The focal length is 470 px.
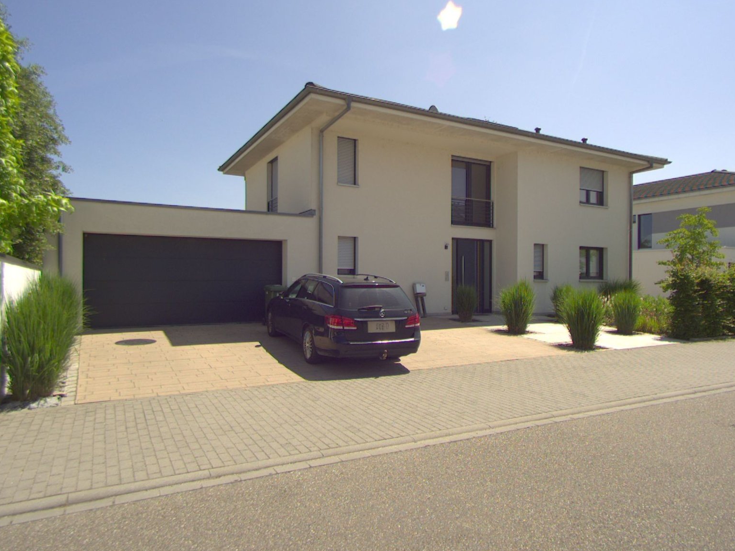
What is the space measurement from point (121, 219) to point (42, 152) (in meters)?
2.42

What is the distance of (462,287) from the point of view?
1440 cm

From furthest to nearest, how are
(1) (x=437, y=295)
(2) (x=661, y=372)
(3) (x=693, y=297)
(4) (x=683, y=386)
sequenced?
1. (1) (x=437, y=295)
2. (3) (x=693, y=297)
3. (2) (x=661, y=372)
4. (4) (x=683, y=386)

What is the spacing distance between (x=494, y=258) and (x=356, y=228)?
18.3 feet

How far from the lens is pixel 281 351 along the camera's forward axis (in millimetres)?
9126

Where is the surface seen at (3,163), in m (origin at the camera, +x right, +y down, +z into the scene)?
(-4.60, -1.36, 5.81)

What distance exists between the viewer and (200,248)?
12396 millimetres

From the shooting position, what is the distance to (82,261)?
11.1m

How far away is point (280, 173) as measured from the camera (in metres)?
15.4

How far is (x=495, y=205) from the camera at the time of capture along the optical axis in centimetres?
1692

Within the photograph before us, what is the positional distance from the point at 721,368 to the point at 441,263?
8.41 meters

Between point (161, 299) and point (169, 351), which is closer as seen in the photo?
point (169, 351)

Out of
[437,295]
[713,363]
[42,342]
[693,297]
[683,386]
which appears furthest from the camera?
[437,295]

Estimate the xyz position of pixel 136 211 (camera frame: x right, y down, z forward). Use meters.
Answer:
(-5.58, -1.50, 11.23)

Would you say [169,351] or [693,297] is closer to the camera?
[169,351]

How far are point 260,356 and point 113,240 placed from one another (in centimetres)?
560

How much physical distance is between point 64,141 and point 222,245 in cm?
431

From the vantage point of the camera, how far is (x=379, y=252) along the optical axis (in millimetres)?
14669

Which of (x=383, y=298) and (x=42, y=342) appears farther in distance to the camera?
(x=383, y=298)

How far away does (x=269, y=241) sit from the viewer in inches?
527

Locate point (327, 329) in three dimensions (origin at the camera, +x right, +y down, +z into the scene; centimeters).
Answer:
(-63, 82, 739)

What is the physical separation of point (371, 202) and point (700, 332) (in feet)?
32.1

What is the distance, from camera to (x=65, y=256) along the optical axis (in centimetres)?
1052
